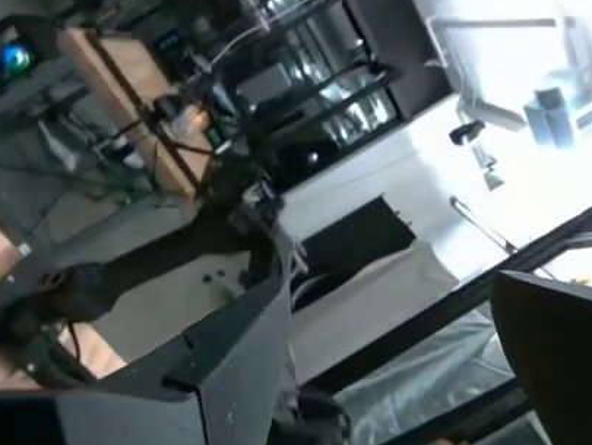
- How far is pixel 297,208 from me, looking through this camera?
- 5178mm.
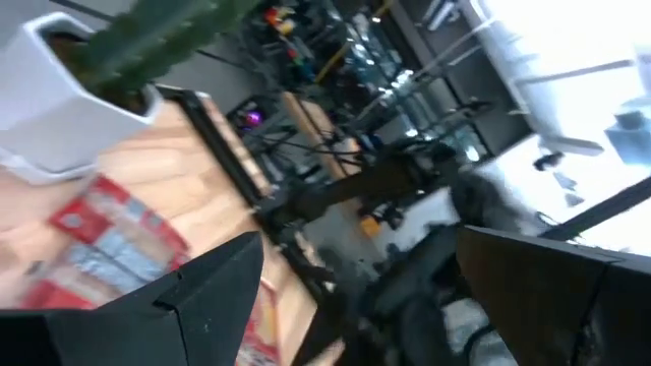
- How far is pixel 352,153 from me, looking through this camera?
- 2355mm.
